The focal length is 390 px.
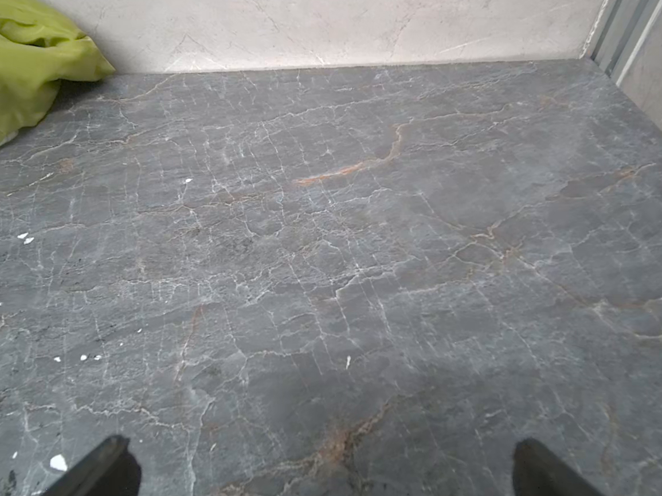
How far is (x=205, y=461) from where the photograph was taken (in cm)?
16.9

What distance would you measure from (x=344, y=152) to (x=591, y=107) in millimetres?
218

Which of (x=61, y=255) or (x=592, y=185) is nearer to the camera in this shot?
(x=61, y=255)

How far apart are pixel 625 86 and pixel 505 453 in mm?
399

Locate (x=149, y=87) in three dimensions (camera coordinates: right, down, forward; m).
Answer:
(-0.178, -0.147, 0.367)

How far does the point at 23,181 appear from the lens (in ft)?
0.931

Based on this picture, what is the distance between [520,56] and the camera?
1.342 feet

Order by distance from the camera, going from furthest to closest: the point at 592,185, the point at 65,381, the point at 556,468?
the point at 592,185
the point at 65,381
the point at 556,468

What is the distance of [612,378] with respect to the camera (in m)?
0.189

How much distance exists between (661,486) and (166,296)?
0.245 metres

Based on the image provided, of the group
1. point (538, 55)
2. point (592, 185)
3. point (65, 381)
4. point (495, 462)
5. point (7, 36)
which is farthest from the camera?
point (538, 55)

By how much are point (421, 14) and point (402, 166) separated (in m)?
0.190

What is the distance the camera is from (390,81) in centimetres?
36.5

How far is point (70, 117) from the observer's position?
0.337 meters

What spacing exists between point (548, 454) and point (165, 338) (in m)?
0.180

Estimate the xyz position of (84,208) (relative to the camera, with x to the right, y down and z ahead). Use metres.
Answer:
(-0.173, -0.027, 0.266)

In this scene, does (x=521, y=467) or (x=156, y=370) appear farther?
(x=156, y=370)

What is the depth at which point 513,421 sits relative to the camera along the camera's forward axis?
0.178 m

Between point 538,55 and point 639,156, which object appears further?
point 538,55

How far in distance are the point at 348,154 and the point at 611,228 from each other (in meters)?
0.181

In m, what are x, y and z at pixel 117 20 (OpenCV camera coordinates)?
(-0.216, -0.216, 0.379)

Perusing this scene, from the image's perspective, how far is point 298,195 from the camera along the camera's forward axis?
270mm

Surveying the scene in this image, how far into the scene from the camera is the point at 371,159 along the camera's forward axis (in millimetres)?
294
